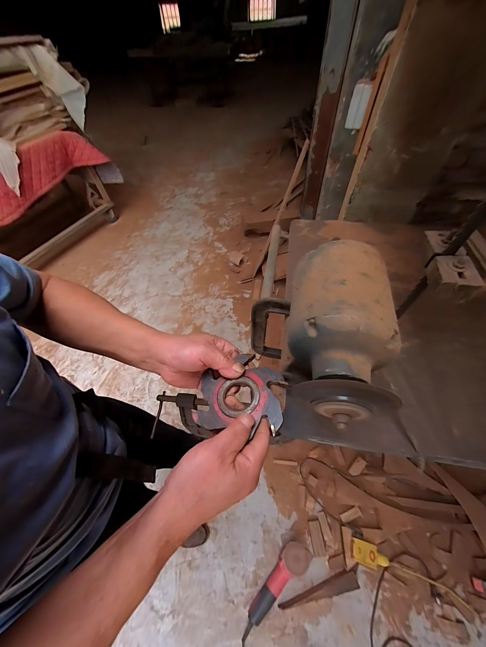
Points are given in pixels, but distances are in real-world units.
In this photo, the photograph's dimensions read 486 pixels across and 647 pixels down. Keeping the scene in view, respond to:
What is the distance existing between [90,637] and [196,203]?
258.8cm

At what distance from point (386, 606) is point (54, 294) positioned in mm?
1382

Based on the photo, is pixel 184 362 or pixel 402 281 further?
pixel 402 281

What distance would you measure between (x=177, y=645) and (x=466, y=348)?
1.295 meters

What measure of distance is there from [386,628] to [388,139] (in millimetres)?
1545

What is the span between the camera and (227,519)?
3.190 ft

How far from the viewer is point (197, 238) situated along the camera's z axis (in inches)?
80.26

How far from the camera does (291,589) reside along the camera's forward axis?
86.5 cm

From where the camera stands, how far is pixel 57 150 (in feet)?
4.930

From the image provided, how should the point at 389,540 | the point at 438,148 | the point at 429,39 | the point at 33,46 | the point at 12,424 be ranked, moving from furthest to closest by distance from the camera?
the point at 33,46
the point at 389,540
the point at 438,148
the point at 429,39
the point at 12,424

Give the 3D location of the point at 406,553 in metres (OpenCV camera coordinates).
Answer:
(0.632, 0.888, 0.893)

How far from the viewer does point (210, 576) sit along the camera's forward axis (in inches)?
35.28

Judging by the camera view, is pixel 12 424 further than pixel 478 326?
No

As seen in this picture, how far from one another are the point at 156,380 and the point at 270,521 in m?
0.901

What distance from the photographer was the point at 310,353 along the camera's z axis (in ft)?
0.973

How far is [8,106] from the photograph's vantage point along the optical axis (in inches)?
50.50

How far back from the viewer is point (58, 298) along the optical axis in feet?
1.036

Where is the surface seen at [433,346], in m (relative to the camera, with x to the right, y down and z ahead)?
(0.387, 0.046, 0.471)

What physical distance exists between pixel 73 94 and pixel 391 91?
193.1cm

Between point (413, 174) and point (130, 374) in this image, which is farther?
point (130, 374)

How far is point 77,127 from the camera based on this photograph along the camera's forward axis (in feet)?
5.133

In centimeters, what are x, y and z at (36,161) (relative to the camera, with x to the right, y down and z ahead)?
(-130.0, -102.0, 146.0)

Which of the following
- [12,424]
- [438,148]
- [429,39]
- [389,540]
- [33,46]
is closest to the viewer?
[12,424]
